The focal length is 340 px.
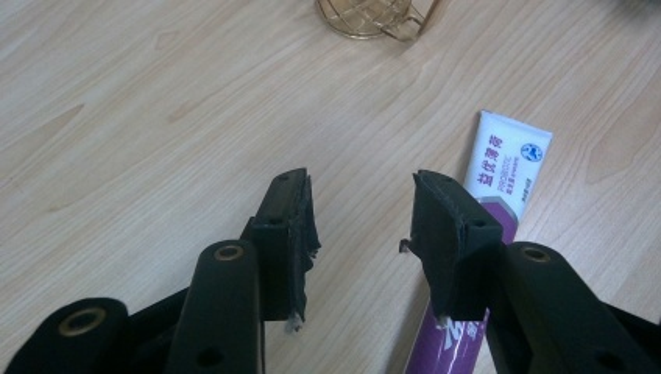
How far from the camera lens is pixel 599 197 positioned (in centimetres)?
20.8

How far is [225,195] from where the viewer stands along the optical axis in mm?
210

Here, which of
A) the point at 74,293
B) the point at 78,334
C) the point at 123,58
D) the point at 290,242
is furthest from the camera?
the point at 123,58

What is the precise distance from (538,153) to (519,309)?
6.92 inches

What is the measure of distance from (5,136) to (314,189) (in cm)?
21.0

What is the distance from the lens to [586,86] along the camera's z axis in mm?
234

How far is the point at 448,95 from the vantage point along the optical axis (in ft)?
0.762

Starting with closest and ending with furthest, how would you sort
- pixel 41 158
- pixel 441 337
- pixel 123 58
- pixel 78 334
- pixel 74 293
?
1. pixel 78 334
2. pixel 441 337
3. pixel 74 293
4. pixel 41 158
5. pixel 123 58

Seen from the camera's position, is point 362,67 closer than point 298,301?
No

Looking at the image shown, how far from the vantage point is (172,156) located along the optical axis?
8.63 inches

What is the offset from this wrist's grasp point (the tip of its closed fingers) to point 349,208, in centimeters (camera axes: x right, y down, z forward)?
(0.2, 0.5, 9.4)

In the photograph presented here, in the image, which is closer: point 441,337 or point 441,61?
point 441,337

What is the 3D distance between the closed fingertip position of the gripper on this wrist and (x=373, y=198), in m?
0.097

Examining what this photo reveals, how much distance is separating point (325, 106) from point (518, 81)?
13.7 centimetres

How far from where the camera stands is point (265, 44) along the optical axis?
24.6 cm

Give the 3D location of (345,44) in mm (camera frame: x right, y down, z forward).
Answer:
(11, -104, 246)

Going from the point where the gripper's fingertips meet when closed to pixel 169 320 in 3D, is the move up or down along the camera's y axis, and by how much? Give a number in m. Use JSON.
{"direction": "down", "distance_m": 0.019}

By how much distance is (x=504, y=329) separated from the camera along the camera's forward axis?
0.068m

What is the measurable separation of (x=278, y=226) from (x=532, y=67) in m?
0.245

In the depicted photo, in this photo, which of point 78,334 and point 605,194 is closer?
point 78,334

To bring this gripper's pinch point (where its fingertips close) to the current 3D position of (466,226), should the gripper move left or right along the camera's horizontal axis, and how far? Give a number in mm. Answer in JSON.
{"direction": "right", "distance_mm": 20}

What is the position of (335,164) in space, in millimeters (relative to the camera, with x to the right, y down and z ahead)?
(3, -15, 216)

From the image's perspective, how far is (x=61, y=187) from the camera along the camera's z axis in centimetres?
21.3

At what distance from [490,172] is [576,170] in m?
0.066

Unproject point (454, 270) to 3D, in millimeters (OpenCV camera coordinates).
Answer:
(28, 19, 77)

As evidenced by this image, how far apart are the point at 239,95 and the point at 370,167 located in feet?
0.338

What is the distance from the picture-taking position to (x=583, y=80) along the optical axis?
23.6cm
